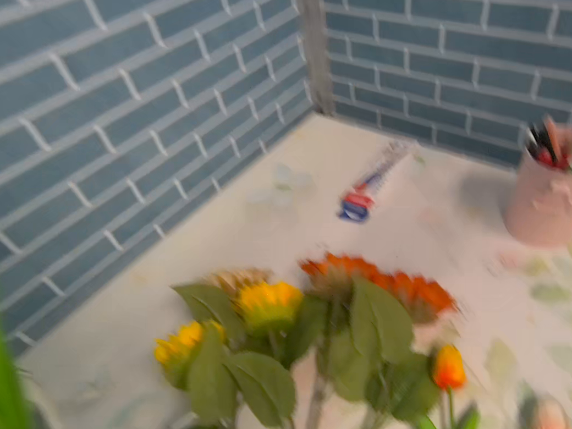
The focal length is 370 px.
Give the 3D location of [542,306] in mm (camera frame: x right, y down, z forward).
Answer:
(308, 103, 392)

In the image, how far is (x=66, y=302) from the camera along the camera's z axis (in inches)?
21.90

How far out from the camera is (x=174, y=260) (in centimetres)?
56.6

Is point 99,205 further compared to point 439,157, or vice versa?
point 439,157

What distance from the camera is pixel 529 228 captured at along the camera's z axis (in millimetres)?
439

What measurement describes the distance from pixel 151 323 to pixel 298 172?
1.044 ft

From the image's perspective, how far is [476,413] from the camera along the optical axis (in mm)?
323

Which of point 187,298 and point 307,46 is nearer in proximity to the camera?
point 187,298

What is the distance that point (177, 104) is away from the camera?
23.11 inches

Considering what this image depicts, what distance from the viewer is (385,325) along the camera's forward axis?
36.9 centimetres

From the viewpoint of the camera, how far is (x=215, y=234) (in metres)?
0.589

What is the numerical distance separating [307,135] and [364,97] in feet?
0.494

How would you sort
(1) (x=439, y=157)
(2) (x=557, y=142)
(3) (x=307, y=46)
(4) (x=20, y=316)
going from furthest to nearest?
(3) (x=307, y=46) > (1) (x=439, y=157) > (4) (x=20, y=316) > (2) (x=557, y=142)

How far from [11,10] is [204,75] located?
22.9 centimetres

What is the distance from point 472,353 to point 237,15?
565 mm

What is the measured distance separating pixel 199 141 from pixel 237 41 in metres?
0.160

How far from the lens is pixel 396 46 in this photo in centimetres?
65.2

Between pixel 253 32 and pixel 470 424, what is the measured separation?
61.1cm

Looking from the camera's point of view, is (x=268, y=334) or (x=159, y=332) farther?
(x=159, y=332)

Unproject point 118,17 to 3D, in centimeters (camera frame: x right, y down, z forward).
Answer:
(-19.2, -21.8, 49.8)

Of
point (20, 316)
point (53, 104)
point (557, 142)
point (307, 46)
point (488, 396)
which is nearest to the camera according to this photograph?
point (488, 396)

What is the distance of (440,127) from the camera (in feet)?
2.221

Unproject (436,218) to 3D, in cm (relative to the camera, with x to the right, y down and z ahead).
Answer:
(22.6, 0.6, 52.1)
